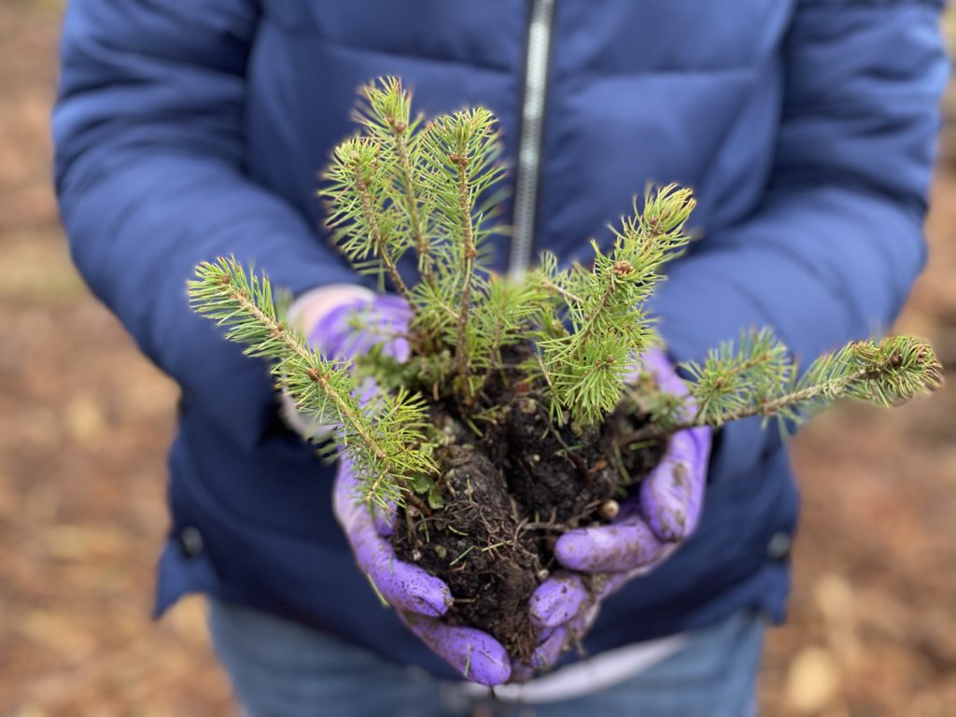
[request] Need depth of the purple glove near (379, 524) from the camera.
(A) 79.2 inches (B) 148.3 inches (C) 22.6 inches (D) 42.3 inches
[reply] (C)
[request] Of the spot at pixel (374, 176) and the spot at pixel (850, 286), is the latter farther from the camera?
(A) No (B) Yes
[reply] (B)
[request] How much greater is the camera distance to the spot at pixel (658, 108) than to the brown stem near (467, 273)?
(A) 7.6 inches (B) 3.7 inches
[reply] (A)
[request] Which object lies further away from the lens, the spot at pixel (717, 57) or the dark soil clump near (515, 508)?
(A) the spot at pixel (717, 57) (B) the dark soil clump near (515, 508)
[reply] (A)
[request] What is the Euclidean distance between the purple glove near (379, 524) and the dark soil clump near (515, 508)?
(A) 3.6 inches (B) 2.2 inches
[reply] (B)
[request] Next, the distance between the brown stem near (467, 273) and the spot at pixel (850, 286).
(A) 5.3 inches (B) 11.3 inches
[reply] (B)
